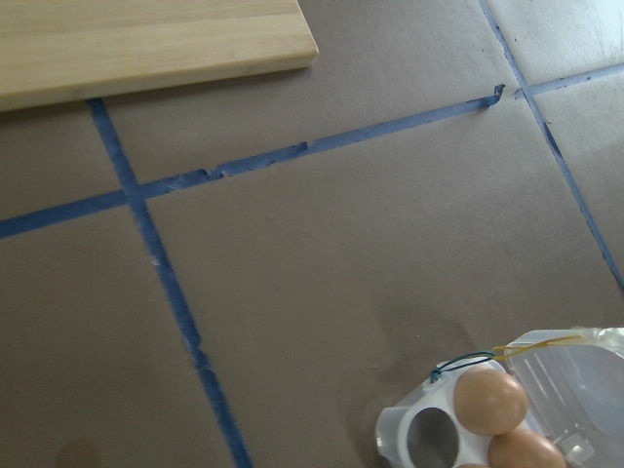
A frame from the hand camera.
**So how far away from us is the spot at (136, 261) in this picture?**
approx. 27.8 cm

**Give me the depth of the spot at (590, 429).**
approx. 31.6 cm

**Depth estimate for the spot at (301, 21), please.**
approx. 35.4 cm

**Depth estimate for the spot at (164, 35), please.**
approx. 30.6 cm

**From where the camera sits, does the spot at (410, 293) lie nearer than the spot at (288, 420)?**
nope

